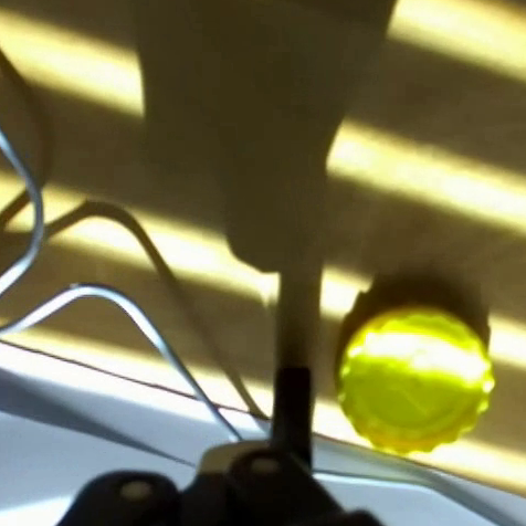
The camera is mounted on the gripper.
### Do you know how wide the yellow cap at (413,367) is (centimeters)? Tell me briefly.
For the yellow cap at (413,367), the width is 3.1 centimeters.

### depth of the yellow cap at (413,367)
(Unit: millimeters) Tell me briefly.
Along the camera's viewing axis, the yellow cap at (413,367) is 160 millimeters out.

